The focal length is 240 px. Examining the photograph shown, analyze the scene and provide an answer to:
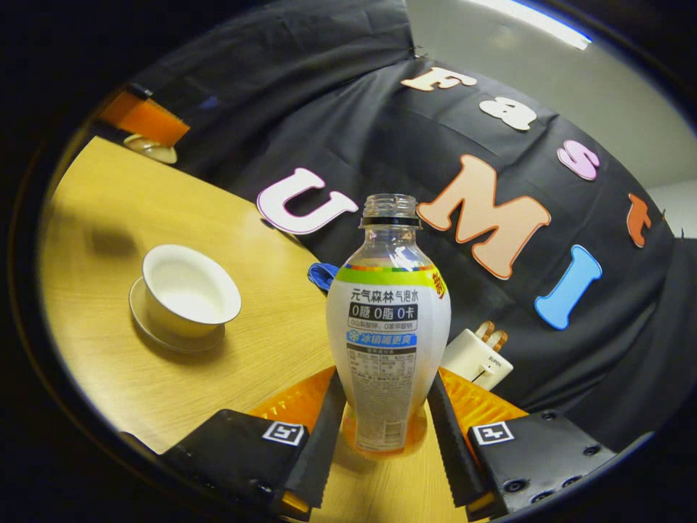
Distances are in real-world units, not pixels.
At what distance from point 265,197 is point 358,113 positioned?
586 mm

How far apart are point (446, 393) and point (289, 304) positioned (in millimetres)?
369

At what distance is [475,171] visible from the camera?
2.123 ft

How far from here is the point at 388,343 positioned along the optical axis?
0.282 ft

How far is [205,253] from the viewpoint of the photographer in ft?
1.125

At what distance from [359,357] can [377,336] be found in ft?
0.052

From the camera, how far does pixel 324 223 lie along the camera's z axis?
810mm

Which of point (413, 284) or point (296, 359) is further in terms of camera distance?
point (296, 359)

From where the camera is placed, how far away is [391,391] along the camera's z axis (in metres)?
0.092

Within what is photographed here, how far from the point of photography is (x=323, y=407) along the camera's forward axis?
8.8 cm

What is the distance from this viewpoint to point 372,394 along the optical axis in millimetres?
96

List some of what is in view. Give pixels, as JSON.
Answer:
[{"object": "water bottle", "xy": [388, 327]}, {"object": "worktop", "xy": [105, 219]}]

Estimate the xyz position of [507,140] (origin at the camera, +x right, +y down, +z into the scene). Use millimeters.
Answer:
(582, -546, 626)

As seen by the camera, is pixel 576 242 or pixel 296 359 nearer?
pixel 296 359

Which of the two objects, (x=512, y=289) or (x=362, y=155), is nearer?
(x=512, y=289)

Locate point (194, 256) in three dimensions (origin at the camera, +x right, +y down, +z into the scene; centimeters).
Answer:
(-15.6, -0.7, 19.8)

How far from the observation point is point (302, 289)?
536 millimetres

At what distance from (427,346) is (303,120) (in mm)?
1051
